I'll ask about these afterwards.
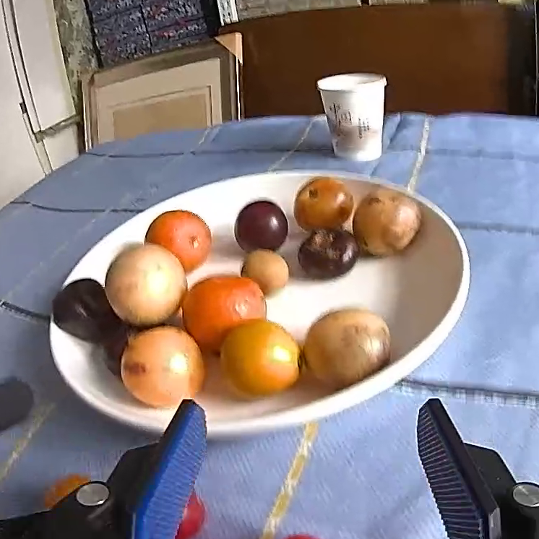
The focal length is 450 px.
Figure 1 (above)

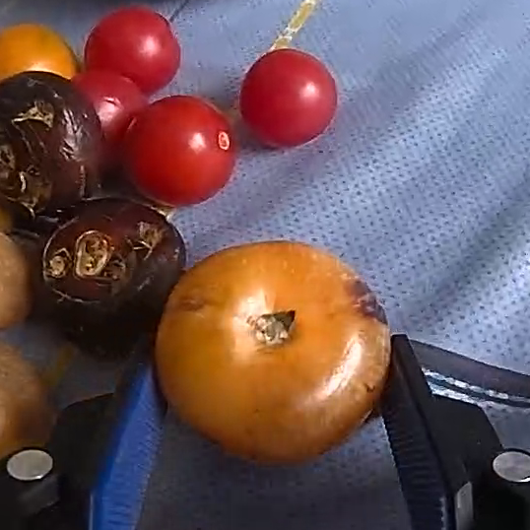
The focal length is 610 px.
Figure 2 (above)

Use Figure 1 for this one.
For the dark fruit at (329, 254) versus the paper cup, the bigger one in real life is the paper cup.
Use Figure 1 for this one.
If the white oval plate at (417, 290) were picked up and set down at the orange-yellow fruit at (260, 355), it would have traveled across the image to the left.
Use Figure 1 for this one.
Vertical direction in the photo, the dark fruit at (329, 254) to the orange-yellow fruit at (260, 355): down.
